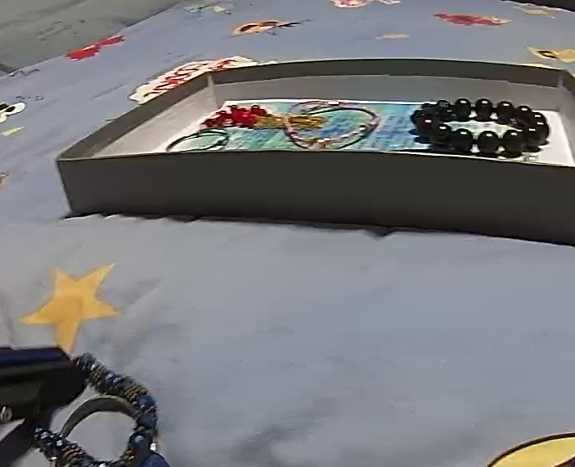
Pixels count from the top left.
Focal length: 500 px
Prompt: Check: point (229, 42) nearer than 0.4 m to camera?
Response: No

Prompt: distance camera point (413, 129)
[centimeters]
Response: 31.9 cm

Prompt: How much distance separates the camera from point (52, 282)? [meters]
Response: 0.224 m

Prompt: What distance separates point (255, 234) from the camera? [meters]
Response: 0.221 m

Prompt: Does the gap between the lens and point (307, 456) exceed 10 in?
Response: No

